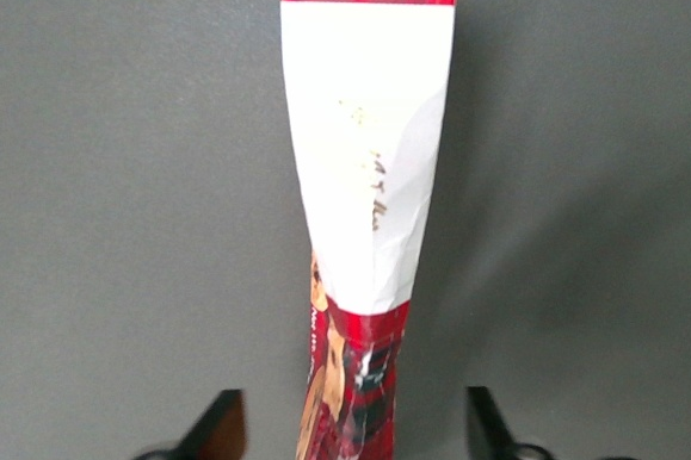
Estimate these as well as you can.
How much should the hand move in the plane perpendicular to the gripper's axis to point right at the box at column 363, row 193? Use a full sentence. You point straight at the box at column 363, row 193 after moving 0.7 cm to the right and 7.3 cm up.
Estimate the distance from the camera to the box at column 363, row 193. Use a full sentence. The depth of the box at column 363, row 193 is 10.7 cm.
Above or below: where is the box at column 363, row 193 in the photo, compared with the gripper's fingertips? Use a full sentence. The box at column 363, row 193 appears above the gripper's fingertips in the photo.
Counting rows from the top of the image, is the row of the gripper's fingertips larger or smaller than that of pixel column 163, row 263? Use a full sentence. The row number is larger for the gripper's fingertips.
